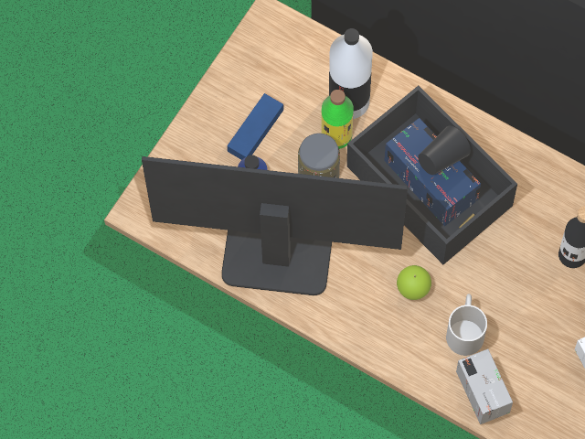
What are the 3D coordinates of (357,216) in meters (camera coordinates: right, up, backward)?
(0.129, 0.006, -4.312)

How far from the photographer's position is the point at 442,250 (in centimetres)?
448.8

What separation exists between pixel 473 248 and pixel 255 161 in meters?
0.495

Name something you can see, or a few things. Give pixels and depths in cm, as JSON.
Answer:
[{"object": "box", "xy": [483, 386], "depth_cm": 437.8}]

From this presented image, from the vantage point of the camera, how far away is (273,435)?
5.261 m

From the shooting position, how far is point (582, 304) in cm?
451.9

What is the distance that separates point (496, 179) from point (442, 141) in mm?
147

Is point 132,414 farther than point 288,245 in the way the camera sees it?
Yes

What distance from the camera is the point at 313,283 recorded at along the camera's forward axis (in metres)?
4.531

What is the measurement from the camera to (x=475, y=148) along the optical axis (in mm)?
4529

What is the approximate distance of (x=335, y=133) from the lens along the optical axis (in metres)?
4.583

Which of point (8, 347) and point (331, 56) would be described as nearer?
point (331, 56)

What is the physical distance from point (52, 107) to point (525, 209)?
150.8 centimetres

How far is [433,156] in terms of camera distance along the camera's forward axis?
448.9 cm

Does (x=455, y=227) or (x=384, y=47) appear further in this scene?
(x=384, y=47)

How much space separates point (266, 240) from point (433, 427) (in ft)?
3.393

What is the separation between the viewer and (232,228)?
14.618 ft

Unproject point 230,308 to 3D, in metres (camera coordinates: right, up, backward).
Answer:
(-0.152, -0.219, -5.384)
